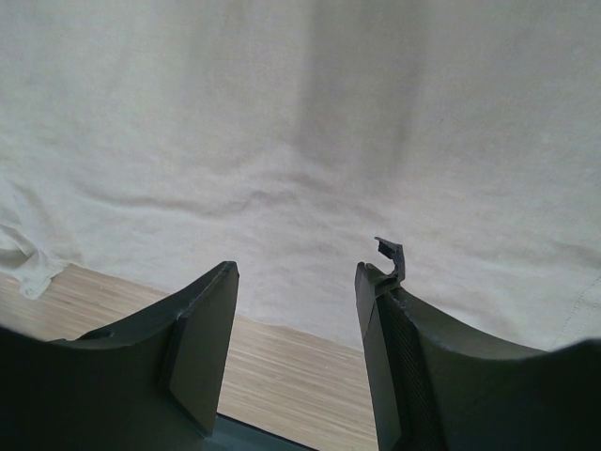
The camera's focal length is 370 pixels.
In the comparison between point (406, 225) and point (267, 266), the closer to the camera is point (406, 225).
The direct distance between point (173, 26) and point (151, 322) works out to 0.161 meters.
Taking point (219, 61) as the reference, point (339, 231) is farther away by 0.035 meters.
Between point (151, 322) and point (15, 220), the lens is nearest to point (151, 322).
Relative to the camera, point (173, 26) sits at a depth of 0.183 meters.
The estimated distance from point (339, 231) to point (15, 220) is 0.285 meters.
